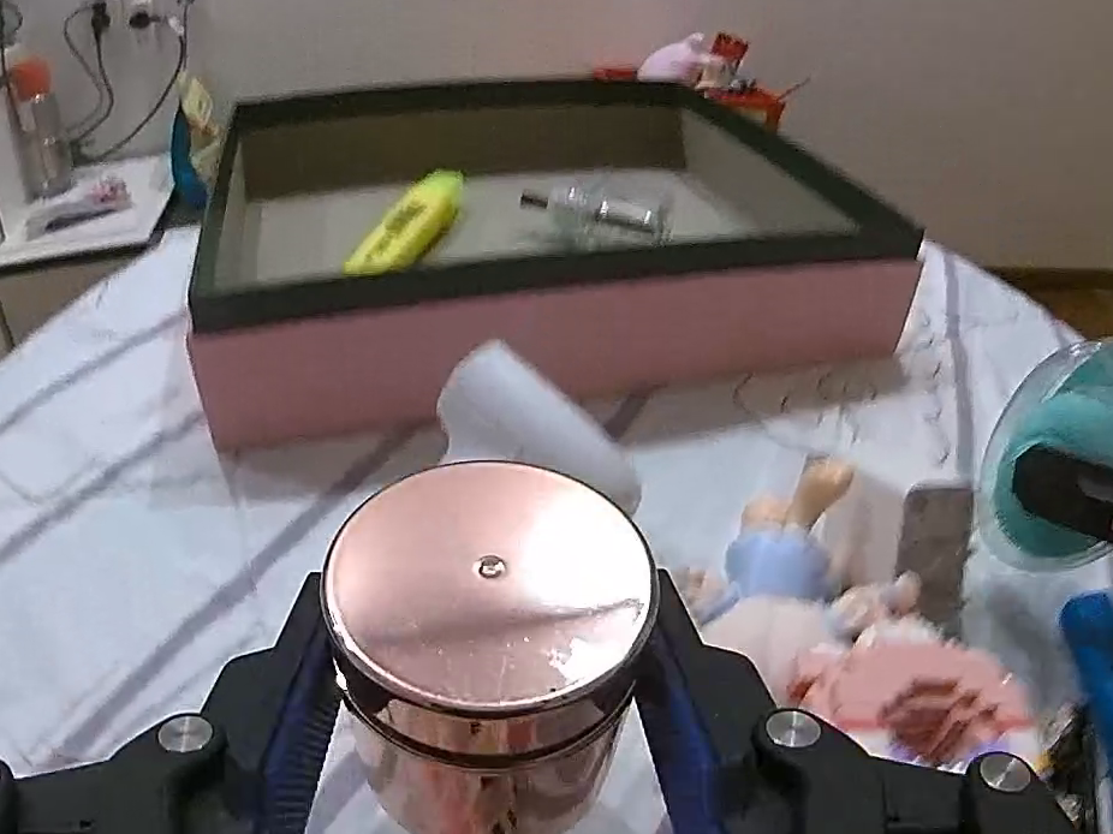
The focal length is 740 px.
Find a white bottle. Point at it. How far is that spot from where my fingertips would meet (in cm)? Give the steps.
Where the fingertips would meet: at (478, 592), depth ≈ 13.1 cm
White bottle: at (540, 426), depth ≈ 17.8 cm
Ahead = object depth − fingertip depth = 17.8 − 13.1 = 4.7 cm
Right of the fingertips ≈ 1.5 cm
Down from the fingertips ≈ -2.8 cm
Straight-line distance = √(ahead² + right² + down²) = √(4.7² + 1.5² + (-2.8)²) = 5.7 cm
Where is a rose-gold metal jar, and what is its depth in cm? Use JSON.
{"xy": [484, 642], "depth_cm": 8.9}
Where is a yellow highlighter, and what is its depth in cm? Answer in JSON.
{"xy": [408, 222], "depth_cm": 34.1}
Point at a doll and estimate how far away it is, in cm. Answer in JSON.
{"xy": [786, 558], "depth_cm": 17.3}
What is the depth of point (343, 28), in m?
1.218
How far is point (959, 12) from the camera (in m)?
1.347
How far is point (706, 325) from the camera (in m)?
0.255
